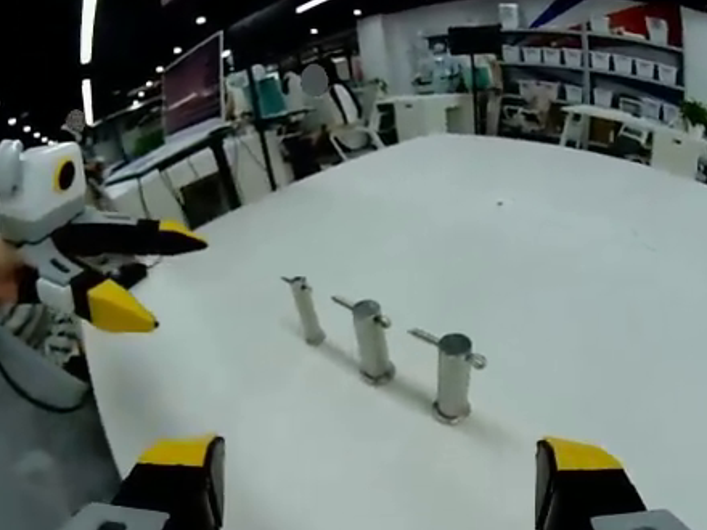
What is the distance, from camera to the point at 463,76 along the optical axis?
3.552 metres

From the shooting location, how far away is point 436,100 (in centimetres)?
333.7

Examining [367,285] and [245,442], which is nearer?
[245,442]

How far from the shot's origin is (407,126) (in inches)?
135.99

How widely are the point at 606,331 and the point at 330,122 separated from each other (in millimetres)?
2431

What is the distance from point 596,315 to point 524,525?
21.0cm

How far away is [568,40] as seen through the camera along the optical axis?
11.153 ft

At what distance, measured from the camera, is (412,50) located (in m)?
5.152

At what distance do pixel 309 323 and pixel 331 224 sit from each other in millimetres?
269

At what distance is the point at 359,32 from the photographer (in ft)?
17.752

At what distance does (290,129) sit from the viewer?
10.368ft

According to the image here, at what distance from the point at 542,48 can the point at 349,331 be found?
5500 mm

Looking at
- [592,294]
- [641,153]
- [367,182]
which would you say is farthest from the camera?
[641,153]

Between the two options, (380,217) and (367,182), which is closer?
(380,217)

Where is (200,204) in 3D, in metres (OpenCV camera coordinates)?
(-1.142, -0.464, 2.337)

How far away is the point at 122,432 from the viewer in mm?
223

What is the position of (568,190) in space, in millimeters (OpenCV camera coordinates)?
(395, -148, 535)

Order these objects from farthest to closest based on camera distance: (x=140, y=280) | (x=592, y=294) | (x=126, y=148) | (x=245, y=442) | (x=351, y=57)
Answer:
(x=351, y=57) → (x=126, y=148) → (x=140, y=280) → (x=592, y=294) → (x=245, y=442)

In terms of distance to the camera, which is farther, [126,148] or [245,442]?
[126,148]

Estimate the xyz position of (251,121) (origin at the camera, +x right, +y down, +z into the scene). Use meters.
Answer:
(-0.685, -0.970, 2.072)

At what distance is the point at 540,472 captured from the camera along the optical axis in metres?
0.080

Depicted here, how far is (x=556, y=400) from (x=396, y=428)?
0.116 metres

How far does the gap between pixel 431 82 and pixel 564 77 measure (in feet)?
6.733
